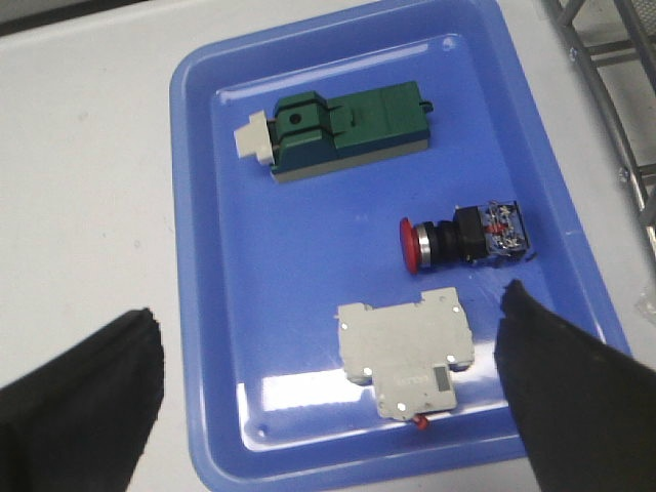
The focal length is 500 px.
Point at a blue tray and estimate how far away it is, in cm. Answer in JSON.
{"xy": [272, 255], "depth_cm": 36.9}
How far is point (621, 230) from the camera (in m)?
0.34
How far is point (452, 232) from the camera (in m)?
0.32
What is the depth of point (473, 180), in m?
0.36
